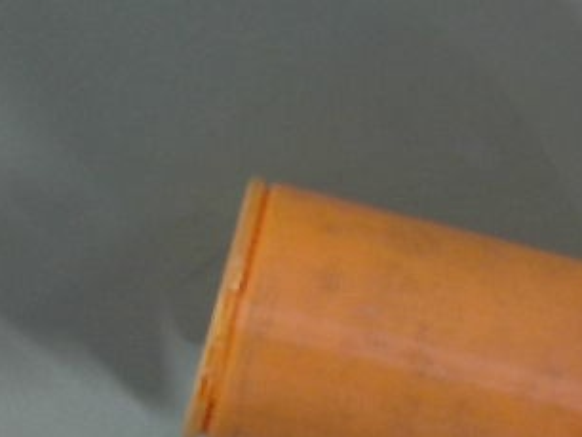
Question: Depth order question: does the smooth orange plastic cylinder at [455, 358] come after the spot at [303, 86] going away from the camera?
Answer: no

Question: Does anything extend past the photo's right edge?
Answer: Yes, an object does.

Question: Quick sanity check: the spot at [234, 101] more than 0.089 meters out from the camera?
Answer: yes

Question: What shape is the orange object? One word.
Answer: Cylinder

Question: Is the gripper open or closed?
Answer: It can't be told, as no gripper fingers are clearly visible.

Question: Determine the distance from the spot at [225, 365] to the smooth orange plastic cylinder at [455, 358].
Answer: approx. 0.035 meters

